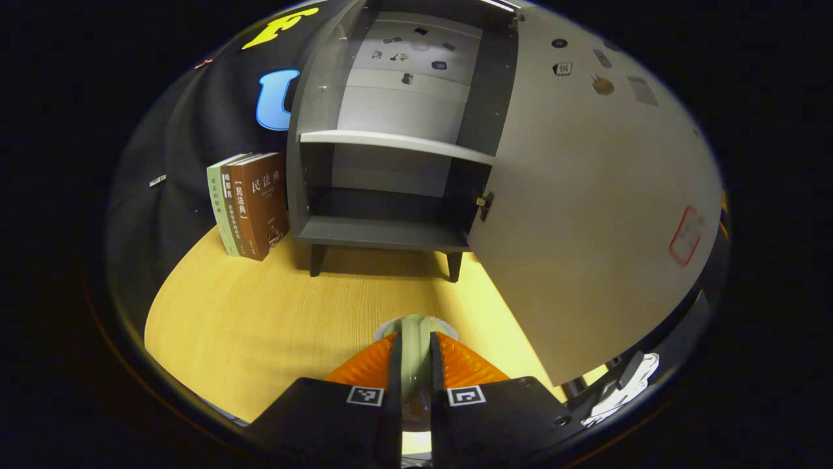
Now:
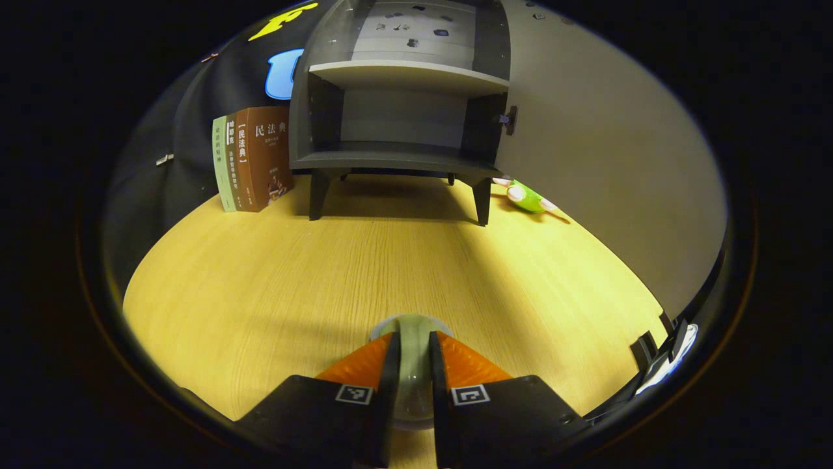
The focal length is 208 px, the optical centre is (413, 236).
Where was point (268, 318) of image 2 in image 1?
[299, 365]
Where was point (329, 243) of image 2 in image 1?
[331, 303]
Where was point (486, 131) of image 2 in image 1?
[465, 199]
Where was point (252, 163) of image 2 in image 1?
[252, 218]
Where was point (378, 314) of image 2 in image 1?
hidden
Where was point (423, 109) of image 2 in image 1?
[410, 162]
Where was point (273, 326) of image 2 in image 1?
[304, 370]
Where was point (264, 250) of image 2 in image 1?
[279, 307]
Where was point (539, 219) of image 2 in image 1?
hidden
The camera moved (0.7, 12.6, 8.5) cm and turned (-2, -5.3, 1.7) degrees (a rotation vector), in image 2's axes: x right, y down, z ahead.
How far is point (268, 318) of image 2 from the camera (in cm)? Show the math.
Same point in image 1: (299, 365)
Lens distortion: too large to triangulate
Depth ≈ 17.0 cm
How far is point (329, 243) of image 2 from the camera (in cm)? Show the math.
Same point in image 1: (331, 303)
Lens distortion: too large to triangulate
Depth ≈ 29.8 cm
